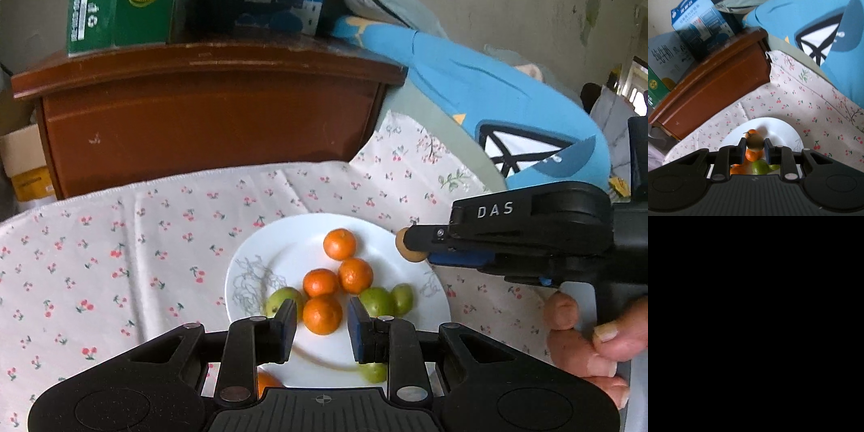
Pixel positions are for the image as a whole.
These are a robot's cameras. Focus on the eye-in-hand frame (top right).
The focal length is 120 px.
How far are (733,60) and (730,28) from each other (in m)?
0.208

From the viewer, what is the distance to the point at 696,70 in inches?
11.28

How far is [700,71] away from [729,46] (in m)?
0.098

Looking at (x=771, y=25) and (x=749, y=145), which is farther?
(x=771, y=25)

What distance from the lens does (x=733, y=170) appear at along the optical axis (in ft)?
0.672

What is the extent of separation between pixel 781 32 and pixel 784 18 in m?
0.040

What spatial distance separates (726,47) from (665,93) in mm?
218

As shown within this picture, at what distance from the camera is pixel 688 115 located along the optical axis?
0.370m

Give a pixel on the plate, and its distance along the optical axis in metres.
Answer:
[779,127], 0.246 metres

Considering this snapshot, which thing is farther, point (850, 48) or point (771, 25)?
point (771, 25)

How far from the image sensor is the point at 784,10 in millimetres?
143

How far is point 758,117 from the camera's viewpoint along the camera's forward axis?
310 mm

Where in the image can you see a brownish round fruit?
(755, 141)

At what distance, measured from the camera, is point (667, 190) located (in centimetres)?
3.6

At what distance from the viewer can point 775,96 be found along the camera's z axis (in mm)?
330

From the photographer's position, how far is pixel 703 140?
349 millimetres

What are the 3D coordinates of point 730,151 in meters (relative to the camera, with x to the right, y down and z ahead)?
(-0.020, 0.035, 0.093)

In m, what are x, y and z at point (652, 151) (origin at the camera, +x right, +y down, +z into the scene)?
(-0.538, 0.224, 0.447)

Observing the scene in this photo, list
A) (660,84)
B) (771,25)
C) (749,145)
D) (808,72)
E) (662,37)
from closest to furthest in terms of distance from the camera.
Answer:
(749,145) < (808,72) < (771,25) < (660,84) < (662,37)
